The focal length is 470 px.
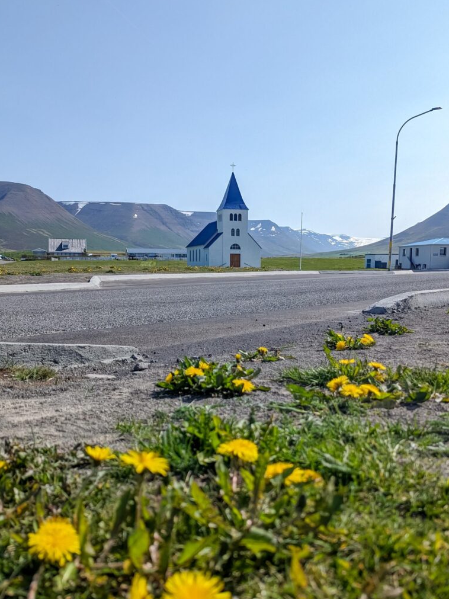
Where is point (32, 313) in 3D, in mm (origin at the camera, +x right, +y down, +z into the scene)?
(-3578, 255, 8841)

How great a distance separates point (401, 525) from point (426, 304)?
793 cm

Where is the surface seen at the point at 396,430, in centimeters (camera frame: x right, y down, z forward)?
(87, 66, 238)

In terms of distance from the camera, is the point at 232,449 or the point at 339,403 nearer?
the point at 232,449

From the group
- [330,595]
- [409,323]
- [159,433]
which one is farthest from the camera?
[409,323]

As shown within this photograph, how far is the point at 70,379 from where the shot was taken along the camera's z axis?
417cm

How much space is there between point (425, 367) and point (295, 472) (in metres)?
2.33

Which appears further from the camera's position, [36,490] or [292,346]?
[292,346]

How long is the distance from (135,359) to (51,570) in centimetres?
343

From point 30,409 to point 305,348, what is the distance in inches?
111

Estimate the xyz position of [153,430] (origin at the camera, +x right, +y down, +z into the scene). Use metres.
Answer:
(-0.38, 0.71, 2.55)

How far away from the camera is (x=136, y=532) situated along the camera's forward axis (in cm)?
130

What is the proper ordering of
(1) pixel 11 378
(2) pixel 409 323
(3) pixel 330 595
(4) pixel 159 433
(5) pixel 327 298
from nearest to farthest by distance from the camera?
(3) pixel 330 595, (4) pixel 159 433, (1) pixel 11 378, (2) pixel 409 323, (5) pixel 327 298

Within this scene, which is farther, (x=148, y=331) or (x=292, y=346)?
(x=148, y=331)

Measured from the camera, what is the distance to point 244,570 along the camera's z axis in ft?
4.45

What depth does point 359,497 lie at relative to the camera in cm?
176

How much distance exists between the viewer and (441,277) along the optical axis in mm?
22190

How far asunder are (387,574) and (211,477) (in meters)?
0.80

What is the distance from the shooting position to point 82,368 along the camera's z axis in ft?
15.3

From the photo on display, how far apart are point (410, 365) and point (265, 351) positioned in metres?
1.21

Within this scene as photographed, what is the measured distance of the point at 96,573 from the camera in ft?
4.35

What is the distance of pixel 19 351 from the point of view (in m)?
4.91

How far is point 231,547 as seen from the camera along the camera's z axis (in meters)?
1.41
